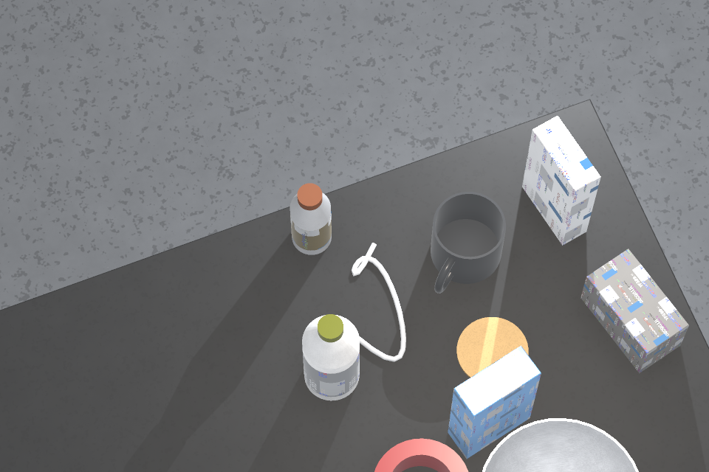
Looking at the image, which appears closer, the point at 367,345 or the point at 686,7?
the point at 367,345

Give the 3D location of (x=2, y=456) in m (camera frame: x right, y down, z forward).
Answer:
(-0.422, 0.265, 2.626)

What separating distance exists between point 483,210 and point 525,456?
0.313 meters

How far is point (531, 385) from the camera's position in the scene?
2.506 meters

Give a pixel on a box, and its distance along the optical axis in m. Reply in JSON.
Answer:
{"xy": [634, 310], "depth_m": 2.616}

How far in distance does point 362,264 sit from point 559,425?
0.327 m

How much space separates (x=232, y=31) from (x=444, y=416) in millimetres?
1248

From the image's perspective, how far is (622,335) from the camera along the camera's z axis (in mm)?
2637

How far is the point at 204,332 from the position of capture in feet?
8.810

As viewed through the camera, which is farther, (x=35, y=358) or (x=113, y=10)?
(x=113, y=10)

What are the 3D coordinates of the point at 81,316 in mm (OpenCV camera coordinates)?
(-335, 99, 2693)

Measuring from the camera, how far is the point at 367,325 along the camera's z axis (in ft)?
8.821

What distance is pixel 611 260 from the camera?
264.0cm

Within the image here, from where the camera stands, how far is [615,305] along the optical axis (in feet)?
8.591

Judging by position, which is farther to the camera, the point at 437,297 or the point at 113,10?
the point at 113,10

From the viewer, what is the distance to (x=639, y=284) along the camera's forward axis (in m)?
2.629

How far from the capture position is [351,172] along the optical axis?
3.613 m

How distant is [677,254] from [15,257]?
1.076m
